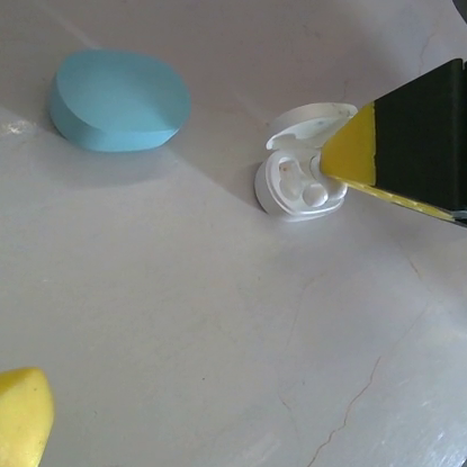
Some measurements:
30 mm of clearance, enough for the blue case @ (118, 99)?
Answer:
no
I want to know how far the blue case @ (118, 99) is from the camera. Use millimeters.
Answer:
about 184 mm
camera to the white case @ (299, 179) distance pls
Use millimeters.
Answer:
about 244 mm
